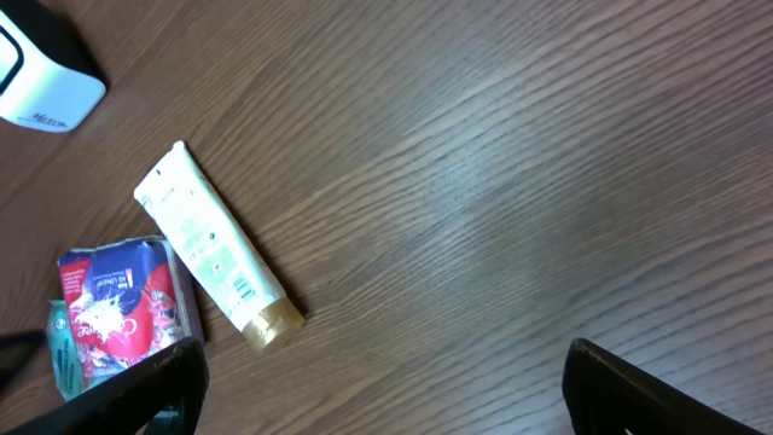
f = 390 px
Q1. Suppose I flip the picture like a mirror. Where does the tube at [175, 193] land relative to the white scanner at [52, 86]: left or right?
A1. Left

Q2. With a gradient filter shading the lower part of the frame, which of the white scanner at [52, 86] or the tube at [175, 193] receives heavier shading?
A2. The tube

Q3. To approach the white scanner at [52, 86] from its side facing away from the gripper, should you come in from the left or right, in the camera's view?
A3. Left

